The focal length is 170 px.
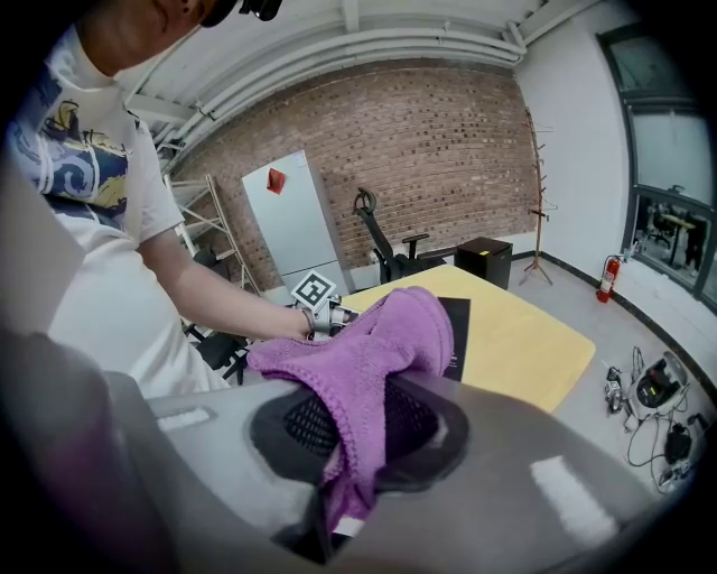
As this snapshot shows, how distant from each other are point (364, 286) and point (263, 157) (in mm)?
1709

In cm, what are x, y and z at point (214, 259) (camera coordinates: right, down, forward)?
(-107.1, -19.8, 100.2)

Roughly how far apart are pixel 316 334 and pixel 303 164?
3.616ft

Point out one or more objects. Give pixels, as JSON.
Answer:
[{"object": "purple terry cloth", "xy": [369, 348]}]

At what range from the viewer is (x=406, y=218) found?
160.3 centimetres

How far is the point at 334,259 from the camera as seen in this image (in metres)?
1.201

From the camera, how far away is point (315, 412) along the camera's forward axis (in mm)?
67

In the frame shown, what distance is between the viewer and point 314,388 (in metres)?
0.071

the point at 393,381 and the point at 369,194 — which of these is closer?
the point at 393,381

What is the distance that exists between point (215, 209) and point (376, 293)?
80.15 inches

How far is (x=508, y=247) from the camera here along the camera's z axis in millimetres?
1140

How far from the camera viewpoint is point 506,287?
1.346m

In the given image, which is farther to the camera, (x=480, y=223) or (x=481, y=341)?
(x=480, y=223)

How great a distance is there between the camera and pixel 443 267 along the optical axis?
0.667 m

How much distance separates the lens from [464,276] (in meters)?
0.569

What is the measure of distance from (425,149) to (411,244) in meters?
0.958

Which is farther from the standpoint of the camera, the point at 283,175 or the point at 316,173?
the point at 316,173

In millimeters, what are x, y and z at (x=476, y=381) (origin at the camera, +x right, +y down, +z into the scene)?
(212, 175, 254)
